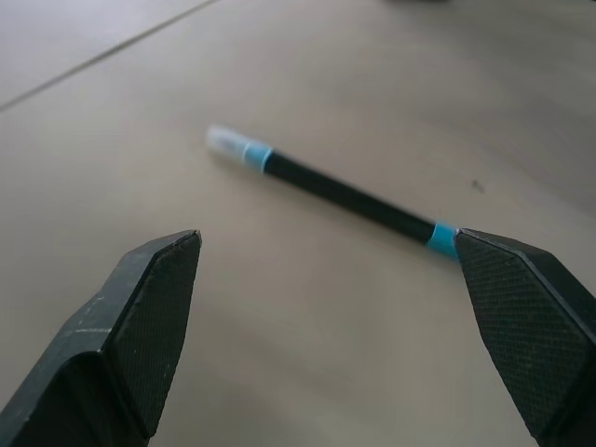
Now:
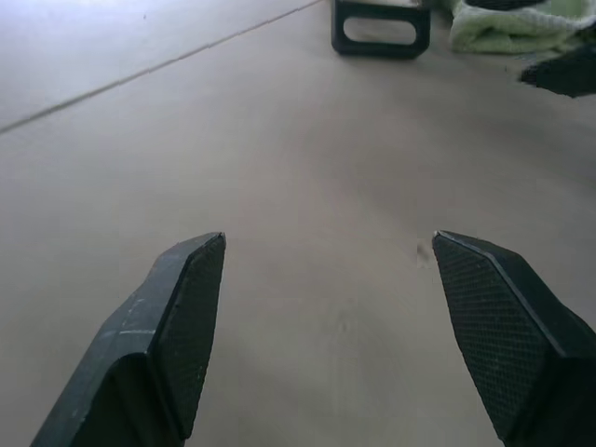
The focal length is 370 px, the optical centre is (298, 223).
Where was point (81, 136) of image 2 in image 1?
[156, 72]
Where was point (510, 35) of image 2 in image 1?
out of view
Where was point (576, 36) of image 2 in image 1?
out of view
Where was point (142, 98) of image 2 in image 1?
[203, 34]
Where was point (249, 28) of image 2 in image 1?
out of view
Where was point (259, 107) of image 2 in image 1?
[318, 45]
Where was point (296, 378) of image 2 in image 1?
[401, 282]
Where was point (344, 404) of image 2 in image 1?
[440, 302]
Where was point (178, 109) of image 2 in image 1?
[241, 46]
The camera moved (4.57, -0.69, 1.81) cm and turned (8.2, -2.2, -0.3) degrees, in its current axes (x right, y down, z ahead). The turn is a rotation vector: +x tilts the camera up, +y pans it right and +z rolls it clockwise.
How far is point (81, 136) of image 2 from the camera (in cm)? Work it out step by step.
Same point in image 1: (156, 72)
Lens distortion: small
Without the rotation = (156, 72) rotated by (-8.2, 2.2, 0.3) degrees = (179, 132)
Shift in x = 179 - 81 = 98 px
Pixels from centre = 179 - 298 = -119 px
Depth = (focal length * move right - pixels from centre * move ahead) / shift = (370 * 4.57 - (-119) * 1.81) / 98 = (1690.9 - (-215.39)) / 98 = 1906.29 / 98 = 19.5 cm
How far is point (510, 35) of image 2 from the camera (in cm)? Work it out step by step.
Same point in image 1: out of view, so can't triangulate
Depth by eye ≈ 31.1 cm
